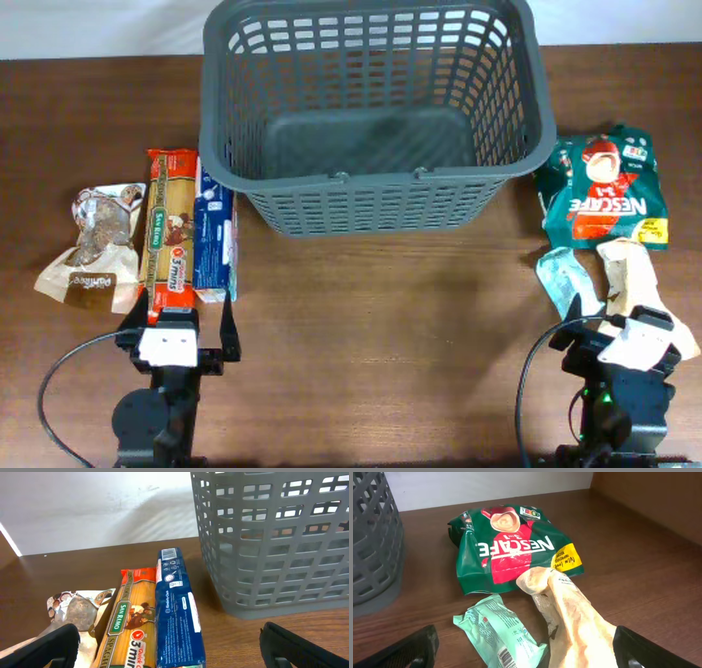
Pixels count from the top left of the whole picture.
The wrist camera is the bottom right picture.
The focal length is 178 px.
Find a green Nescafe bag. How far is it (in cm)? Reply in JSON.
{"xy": [511, 548], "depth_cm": 28.3}
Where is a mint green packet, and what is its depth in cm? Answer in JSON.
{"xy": [498, 630], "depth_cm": 21.2}
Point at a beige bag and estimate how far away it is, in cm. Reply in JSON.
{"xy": [576, 614], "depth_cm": 21.7}
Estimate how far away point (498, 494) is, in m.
0.593
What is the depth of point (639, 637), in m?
0.077
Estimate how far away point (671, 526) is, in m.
0.480
